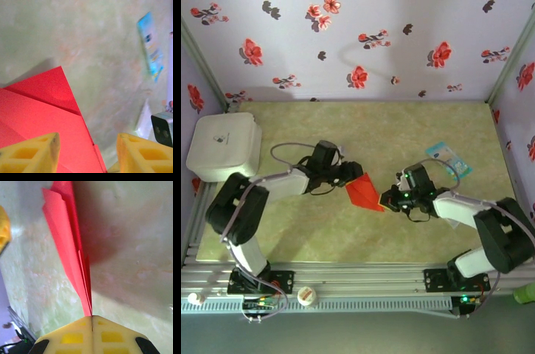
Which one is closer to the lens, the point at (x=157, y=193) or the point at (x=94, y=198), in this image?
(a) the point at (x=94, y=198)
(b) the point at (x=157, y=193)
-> b
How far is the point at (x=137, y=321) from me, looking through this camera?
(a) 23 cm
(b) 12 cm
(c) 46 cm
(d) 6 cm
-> b
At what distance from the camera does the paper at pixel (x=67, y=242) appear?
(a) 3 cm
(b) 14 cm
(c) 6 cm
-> b
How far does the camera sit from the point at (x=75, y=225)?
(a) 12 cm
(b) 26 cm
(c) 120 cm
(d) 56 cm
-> a
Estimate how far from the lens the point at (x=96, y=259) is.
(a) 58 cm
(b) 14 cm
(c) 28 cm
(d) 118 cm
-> b
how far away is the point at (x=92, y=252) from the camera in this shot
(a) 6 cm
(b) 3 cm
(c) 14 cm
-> c
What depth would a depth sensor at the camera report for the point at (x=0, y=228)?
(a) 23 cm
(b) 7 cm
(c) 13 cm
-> c
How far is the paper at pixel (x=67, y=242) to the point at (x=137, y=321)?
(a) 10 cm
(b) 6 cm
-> a
